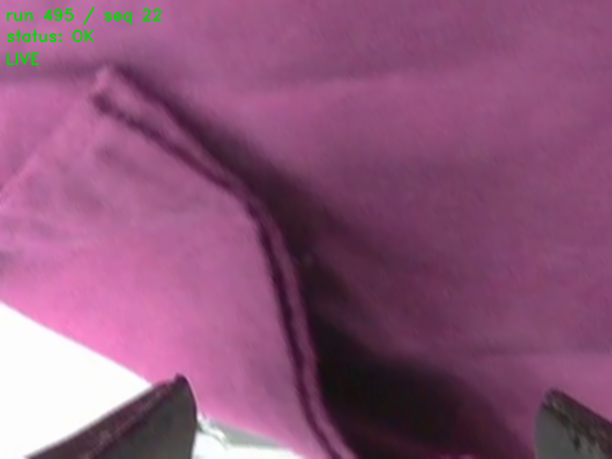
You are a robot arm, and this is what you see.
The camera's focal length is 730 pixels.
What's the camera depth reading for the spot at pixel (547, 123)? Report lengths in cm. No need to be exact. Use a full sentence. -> From the look of it, the spot at pixel (547, 123) is 10 centimeters from the camera.
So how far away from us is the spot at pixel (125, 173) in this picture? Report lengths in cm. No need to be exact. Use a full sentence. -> The spot at pixel (125, 173) has a depth from the camera of 14 centimeters.
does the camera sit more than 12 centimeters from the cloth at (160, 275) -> yes
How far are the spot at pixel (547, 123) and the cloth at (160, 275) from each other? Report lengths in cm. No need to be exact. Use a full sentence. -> Taking depth into account, the spot at pixel (547, 123) and the cloth at (160, 275) are 9 centimeters apart.
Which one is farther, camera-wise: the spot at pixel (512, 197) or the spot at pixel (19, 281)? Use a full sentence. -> For the spot at pixel (512, 197) versus the spot at pixel (19, 281), the deeper object is the spot at pixel (19, 281).
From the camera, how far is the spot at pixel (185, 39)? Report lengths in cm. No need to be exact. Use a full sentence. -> In camera coordinates, the spot at pixel (185, 39) has a depth of 12 centimeters.
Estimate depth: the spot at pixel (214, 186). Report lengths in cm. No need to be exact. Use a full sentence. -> From where the picture was taken, the spot at pixel (214, 186) is about 14 centimeters away.
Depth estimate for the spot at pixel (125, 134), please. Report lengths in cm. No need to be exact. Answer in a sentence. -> The distance from the camera to the spot at pixel (125, 134) comes out to 13 centimeters.
